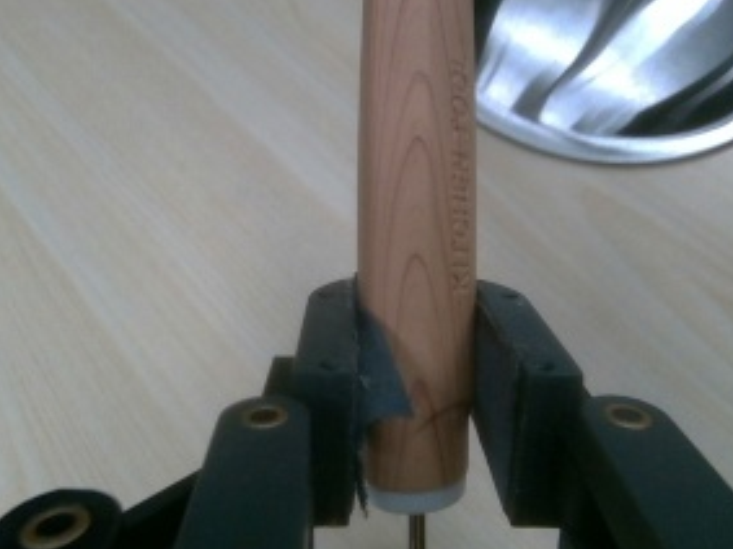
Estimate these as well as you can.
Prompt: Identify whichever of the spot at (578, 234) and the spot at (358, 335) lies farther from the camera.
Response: The spot at (578, 234)

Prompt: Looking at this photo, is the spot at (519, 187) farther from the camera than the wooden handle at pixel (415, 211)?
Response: Yes

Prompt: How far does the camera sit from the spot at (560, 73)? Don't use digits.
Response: Twenty-one centimetres

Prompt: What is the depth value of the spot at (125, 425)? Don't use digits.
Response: Sixteen centimetres

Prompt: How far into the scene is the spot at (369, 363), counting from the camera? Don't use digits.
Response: Nine centimetres

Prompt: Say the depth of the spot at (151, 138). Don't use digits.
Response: Twenty-one centimetres

